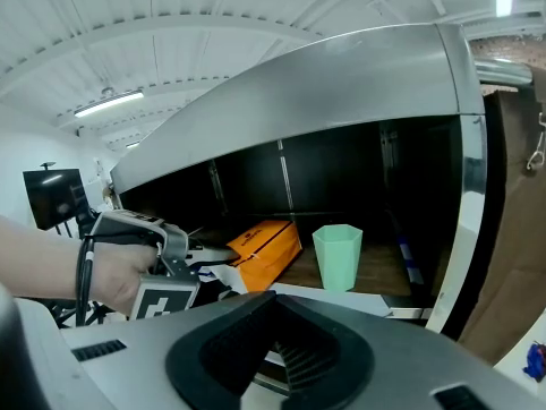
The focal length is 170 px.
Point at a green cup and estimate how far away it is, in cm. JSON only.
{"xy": [338, 256], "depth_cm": 22.3}
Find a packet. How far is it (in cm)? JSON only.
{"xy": [259, 245], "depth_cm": 29.0}
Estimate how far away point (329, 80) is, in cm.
11.6
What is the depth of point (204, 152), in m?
0.194
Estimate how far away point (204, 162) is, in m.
0.739
